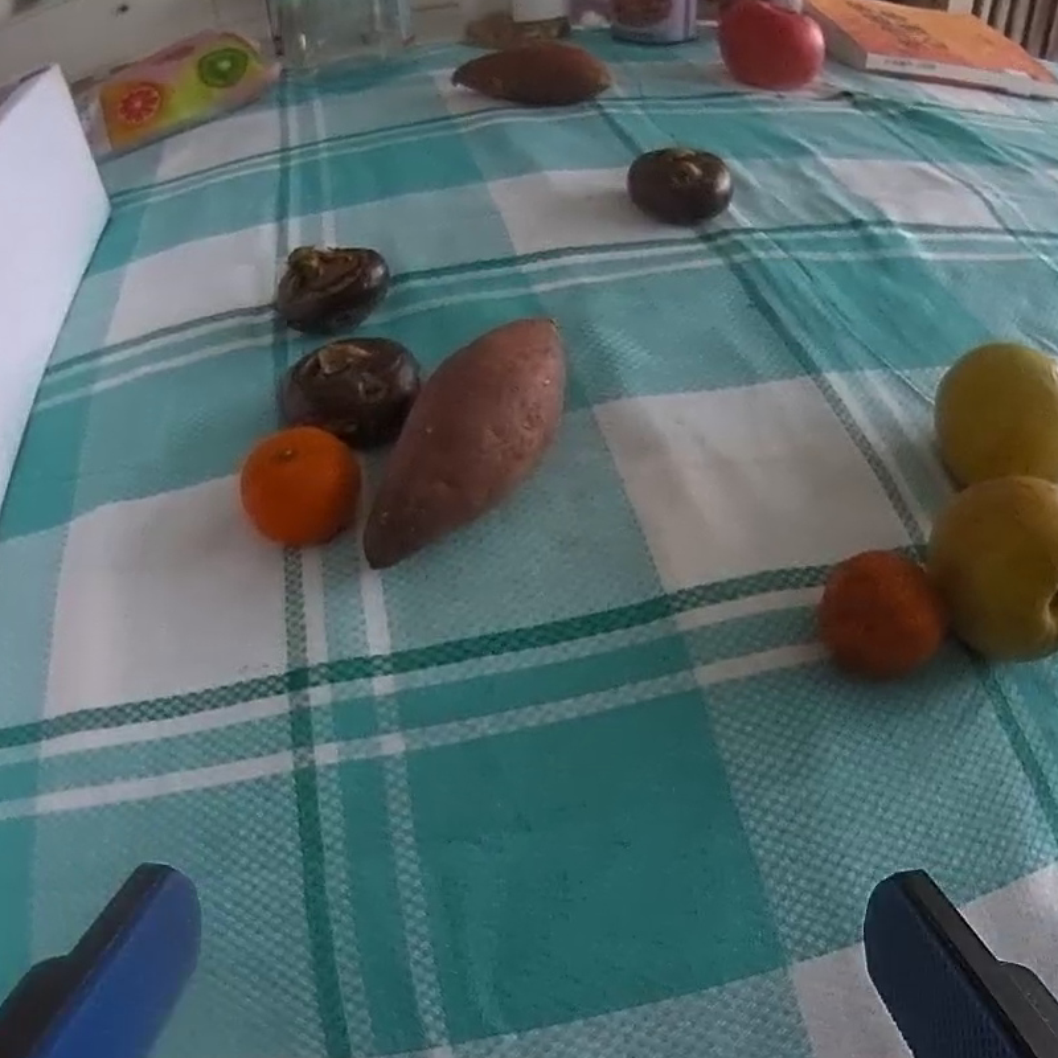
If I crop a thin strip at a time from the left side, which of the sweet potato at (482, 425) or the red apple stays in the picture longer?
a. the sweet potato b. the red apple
b. the red apple
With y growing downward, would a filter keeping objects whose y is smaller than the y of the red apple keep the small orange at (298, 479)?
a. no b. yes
a. no
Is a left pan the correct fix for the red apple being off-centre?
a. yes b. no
b. no
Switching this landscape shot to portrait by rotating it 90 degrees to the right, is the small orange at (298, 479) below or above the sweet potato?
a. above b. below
a. above
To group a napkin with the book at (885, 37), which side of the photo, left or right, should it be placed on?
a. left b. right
b. right
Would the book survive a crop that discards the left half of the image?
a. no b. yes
b. yes
